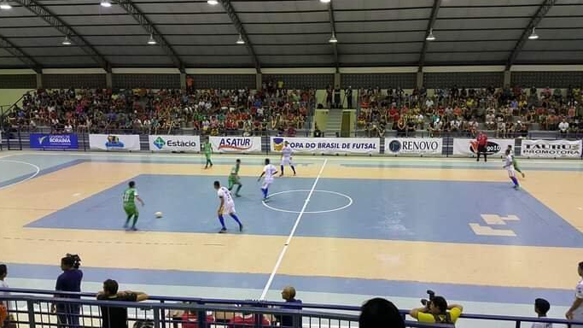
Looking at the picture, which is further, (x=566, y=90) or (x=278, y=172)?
(x=566, y=90)

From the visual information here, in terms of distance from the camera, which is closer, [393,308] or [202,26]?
[393,308]

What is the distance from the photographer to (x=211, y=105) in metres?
37.4

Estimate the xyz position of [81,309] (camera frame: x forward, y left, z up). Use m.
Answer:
(6.58, 3.00, -2.08)

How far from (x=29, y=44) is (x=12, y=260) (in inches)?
1227

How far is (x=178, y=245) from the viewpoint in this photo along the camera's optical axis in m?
12.7

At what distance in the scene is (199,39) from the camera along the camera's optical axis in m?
34.1

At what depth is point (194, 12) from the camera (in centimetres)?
3005

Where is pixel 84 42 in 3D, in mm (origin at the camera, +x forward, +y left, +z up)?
(35681, 16044, 9411)

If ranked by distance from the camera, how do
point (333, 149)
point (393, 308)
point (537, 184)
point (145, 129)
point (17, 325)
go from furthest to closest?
1. point (145, 129)
2. point (333, 149)
3. point (537, 184)
4. point (17, 325)
5. point (393, 308)

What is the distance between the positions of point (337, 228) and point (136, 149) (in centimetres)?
2112

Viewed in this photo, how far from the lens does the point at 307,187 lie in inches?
772

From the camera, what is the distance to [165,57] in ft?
124

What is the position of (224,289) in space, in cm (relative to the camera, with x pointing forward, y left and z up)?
(990, 146, -270)

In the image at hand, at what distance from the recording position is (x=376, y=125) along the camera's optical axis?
32.1m

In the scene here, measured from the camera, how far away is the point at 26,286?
1017 centimetres

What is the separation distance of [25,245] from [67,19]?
24.2 metres

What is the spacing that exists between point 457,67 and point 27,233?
105ft

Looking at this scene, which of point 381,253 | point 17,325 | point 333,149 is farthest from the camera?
point 333,149

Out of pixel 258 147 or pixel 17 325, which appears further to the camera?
pixel 258 147

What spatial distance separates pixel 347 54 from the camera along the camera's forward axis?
35.0m

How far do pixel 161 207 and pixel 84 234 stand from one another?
10.8 ft

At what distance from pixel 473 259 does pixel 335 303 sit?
4.36 metres
